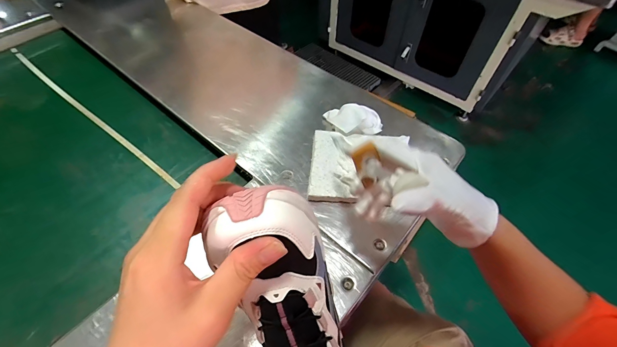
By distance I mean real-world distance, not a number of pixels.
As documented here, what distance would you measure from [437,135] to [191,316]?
0.499 metres

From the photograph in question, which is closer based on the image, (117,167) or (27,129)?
(117,167)

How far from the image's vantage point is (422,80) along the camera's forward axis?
1653 mm

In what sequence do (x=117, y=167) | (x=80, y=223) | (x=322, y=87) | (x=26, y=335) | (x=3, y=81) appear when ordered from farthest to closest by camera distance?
1. (x=3, y=81)
2. (x=322, y=87)
3. (x=117, y=167)
4. (x=80, y=223)
5. (x=26, y=335)

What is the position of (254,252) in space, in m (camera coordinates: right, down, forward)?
(-0.033, 0.048, 0.179)

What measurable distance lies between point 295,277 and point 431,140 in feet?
1.378

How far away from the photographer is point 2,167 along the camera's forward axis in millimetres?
802

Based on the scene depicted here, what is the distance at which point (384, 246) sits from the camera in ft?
1.352

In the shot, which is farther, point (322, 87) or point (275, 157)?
point (322, 87)

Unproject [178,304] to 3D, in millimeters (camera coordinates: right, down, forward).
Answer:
(-71, 72, 161)

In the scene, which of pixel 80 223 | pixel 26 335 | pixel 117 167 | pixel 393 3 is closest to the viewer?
pixel 26 335

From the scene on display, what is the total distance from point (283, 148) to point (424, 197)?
319 mm

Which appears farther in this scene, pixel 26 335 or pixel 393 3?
pixel 393 3

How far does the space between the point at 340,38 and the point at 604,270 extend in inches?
64.20

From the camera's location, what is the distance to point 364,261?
40.2 centimetres

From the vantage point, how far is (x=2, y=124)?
0.795 metres

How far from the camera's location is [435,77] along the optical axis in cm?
156.9

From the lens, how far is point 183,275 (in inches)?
6.56

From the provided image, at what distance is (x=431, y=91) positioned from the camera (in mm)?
1669

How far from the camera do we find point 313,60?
1.947 meters

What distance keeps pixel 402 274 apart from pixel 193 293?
1.150m

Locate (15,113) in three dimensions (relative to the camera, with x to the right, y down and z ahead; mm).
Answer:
(-804, -166, 806)
